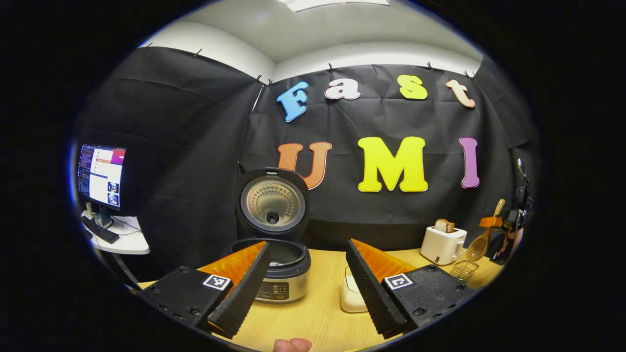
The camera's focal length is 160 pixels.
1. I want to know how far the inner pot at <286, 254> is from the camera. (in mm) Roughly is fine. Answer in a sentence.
From where the picture was taken, the inner pot at <286, 254> is about 403 mm away.
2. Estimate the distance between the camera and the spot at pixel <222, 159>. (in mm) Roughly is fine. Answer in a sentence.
The spot at pixel <222, 159> is at a depth of 830 mm.
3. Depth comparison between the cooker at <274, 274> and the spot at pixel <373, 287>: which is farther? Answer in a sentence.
Depth comparison of the cooker at <274, 274> and the spot at pixel <373, 287>: the farther is the cooker at <274, 274>.
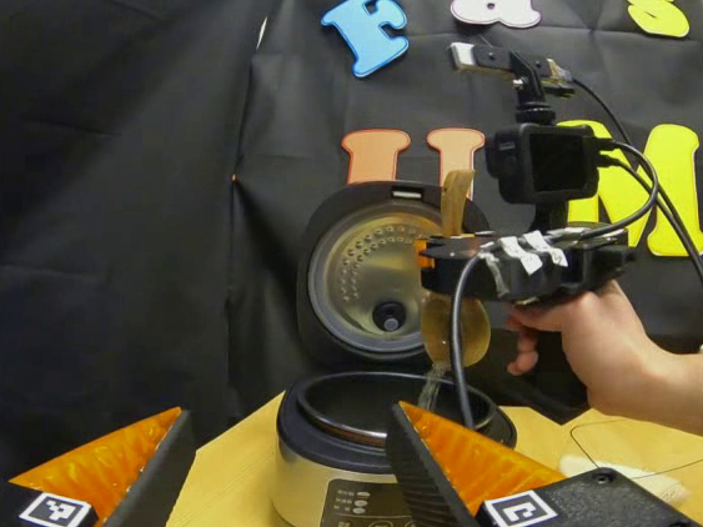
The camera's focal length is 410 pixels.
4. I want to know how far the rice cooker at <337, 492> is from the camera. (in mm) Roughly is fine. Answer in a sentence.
From where the picture was taken, the rice cooker at <337, 492> is about 244 mm away.
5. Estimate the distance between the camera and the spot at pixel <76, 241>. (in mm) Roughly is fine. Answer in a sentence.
The spot at pixel <76, 241> is at a depth of 644 mm.
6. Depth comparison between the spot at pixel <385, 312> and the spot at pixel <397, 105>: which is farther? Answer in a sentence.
Depth comparison of the spot at pixel <385, 312> and the spot at pixel <397, 105>: the farther is the spot at pixel <397, 105>.
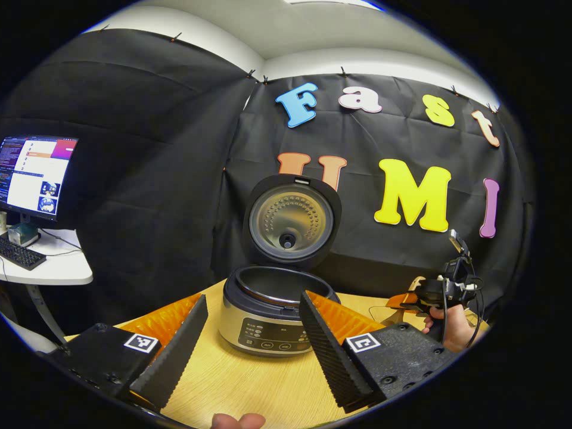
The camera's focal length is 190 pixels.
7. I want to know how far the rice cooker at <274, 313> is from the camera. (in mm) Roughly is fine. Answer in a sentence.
From where the picture was taken, the rice cooker at <274, 313> is about 230 mm away.
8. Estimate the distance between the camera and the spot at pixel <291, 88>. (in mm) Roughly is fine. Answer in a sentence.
The spot at pixel <291, 88> is at a depth of 916 mm.
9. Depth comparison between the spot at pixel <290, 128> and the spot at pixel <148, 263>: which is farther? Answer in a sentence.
Depth comparison of the spot at pixel <290, 128> and the spot at pixel <148, 263>: the farther is the spot at pixel <290, 128>.
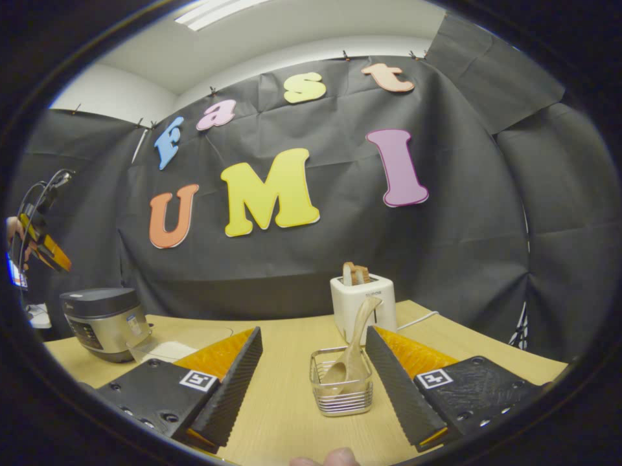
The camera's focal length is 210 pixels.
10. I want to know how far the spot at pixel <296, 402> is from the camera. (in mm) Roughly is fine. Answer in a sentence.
From where the picture was taken, the spot at pixel <296, 402> is about 221 mm away.
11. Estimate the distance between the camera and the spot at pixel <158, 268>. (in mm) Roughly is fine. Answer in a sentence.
The spot at pixel <158, 268> is at a depth of 784 mm.
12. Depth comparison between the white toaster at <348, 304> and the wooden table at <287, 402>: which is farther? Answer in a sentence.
Depth comparison of the white toaster at <348, 304> and the wooden table at <287, 402>: the farther is the white toaster.
